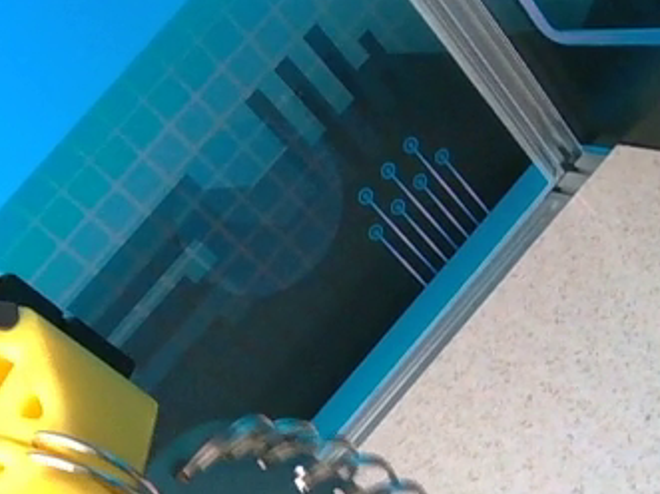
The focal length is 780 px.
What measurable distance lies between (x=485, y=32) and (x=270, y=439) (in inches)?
30.22

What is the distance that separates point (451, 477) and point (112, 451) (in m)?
0.62

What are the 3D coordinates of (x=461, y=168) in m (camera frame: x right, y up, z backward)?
(0.142, 0.087, -0.893)

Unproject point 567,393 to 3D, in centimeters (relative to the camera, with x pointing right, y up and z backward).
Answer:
(19.7, -12.4, -69.2)

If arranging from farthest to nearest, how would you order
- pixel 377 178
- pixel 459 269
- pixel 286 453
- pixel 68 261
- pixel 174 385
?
pixel 459 269 → pixel 377 178 → pixel 174 385 → pixel 68 261 → pixel 286 453

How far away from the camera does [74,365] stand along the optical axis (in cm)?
13.3

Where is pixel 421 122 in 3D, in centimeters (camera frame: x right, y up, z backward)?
(9.5, 13.2, -85.5)

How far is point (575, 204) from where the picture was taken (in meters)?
0.84

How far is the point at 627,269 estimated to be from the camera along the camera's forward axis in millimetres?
741

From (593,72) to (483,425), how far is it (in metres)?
0.35

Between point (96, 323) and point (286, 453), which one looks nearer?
point (286, 453)

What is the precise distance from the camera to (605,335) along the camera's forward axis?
709mm

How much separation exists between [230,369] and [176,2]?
37.3 cm

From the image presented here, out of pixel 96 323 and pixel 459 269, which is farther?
pixel 459 269

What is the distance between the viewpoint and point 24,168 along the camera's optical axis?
66.8 cm

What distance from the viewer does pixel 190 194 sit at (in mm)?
751

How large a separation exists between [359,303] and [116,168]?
1.029 feet

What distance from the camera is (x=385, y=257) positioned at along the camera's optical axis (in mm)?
875

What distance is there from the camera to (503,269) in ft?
2.81

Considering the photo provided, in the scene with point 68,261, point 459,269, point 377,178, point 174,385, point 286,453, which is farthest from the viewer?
point 459,269

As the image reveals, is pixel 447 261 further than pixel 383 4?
Yes

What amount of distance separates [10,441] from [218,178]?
2.133ft

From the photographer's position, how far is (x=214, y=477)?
0.12m
